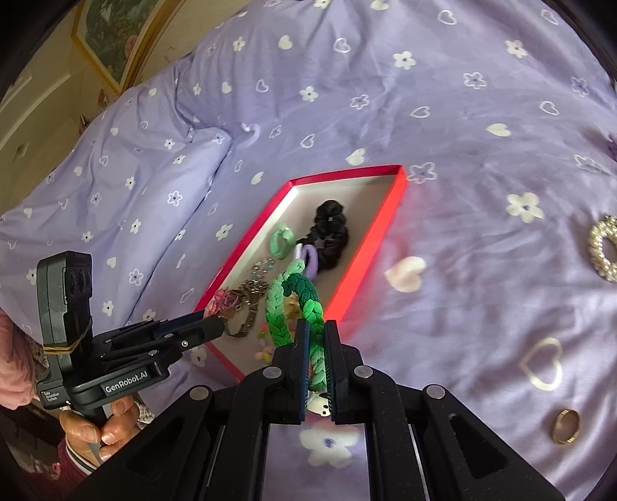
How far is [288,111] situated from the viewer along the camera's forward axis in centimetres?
52.4

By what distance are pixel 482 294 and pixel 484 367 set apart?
0.058m

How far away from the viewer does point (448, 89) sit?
29.1 cm

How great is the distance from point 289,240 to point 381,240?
4.97 inches

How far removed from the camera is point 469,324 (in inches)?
5.55

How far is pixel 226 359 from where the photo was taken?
234 mm

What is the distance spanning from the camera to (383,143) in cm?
34.7

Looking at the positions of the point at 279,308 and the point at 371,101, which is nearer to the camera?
the point at 279,308

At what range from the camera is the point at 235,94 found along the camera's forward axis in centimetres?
52.8

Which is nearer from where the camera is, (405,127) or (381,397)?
(381,397)

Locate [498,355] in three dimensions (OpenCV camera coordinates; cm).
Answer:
(12.4, 6.1, 11.4)

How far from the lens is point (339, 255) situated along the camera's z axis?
25.2 cm

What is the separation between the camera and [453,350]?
0.136 meters

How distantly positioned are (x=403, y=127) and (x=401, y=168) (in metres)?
0.148

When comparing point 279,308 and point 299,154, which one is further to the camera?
point 299,154

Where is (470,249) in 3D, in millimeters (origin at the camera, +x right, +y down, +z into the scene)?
(139, -14, 176)

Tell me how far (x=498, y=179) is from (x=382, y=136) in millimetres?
225
